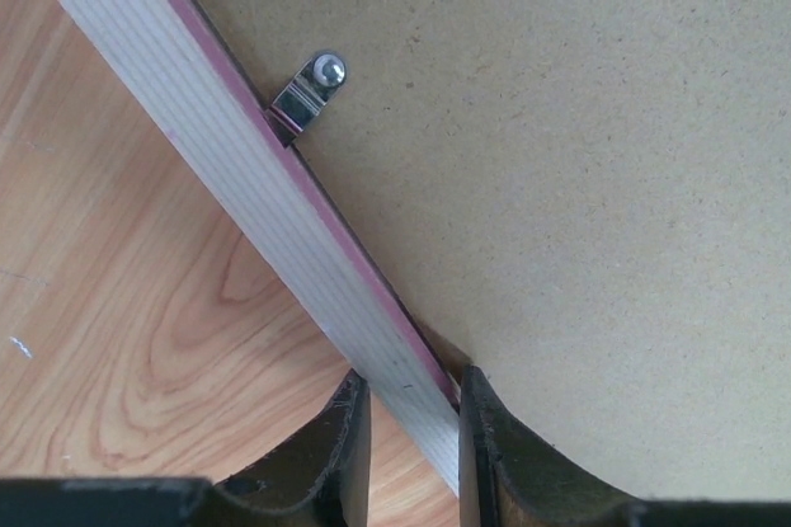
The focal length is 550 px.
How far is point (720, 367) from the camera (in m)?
0.170
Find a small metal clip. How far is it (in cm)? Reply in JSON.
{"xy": [299, 104], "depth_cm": 11.4}
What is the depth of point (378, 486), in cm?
18.8
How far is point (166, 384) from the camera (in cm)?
15.6
